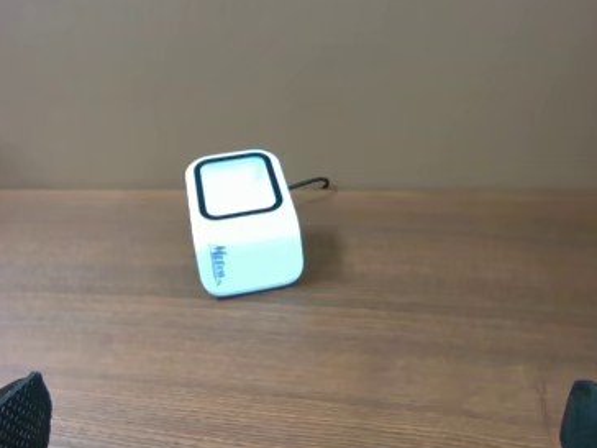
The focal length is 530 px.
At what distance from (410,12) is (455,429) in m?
0.399

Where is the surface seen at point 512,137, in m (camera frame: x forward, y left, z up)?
(0.569, -0.232, 0.094)

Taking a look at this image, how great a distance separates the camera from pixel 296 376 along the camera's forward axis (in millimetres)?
365

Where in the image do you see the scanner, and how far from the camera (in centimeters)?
(243,220), 44.6 centimeters

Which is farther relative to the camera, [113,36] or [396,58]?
[113,36]

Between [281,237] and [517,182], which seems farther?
[517,182]

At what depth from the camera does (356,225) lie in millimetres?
551

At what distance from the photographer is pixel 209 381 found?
36.8 centimetres

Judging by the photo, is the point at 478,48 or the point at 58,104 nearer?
the point at 478,48

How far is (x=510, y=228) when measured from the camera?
519mm

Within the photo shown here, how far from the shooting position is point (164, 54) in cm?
60.7

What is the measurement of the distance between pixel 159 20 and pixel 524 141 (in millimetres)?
423

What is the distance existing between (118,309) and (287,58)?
1.037 feet

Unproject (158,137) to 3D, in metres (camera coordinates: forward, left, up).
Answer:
(0.660, 0.173, 0.108)

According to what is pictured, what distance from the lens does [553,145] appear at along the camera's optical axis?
0.564 meters

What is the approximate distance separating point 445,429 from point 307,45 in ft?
1.346

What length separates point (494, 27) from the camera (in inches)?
20.48

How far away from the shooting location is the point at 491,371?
13.84 inches
